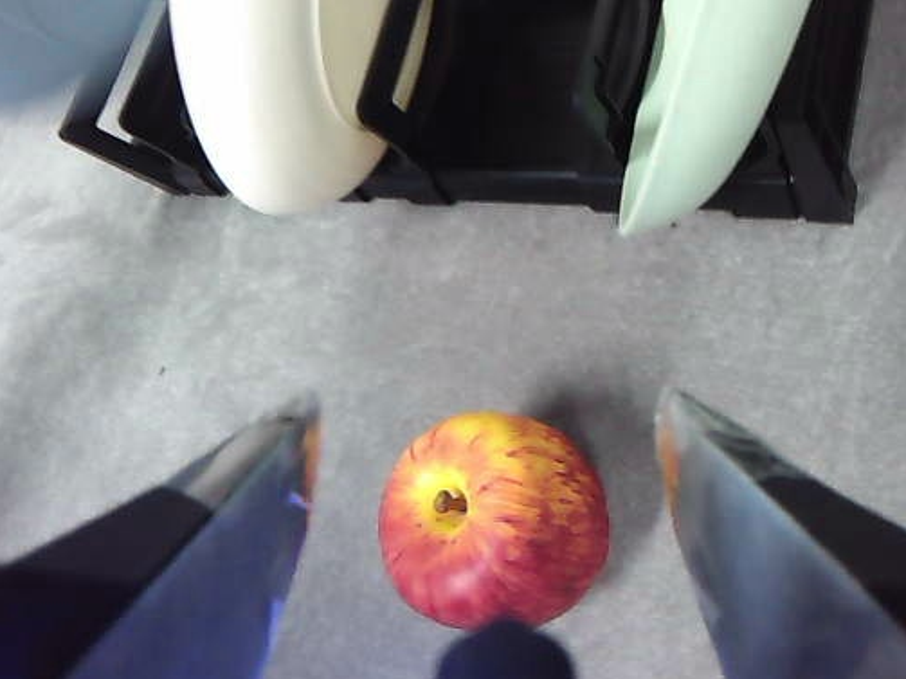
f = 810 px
(1) Judging by the image, how wide do you think the apple at x=489, y=519 is?
Solution: 7.7 centimetres or so.
(2) What's the camera depth reading for the apple at x=489, y=519?
Solution: The depth is 24.7 centimetres.
